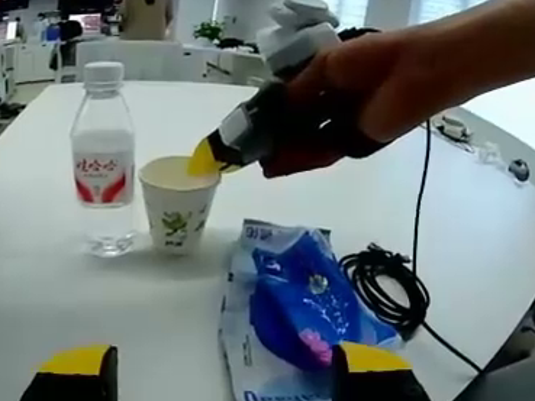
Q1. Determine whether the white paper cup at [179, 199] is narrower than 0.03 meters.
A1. no

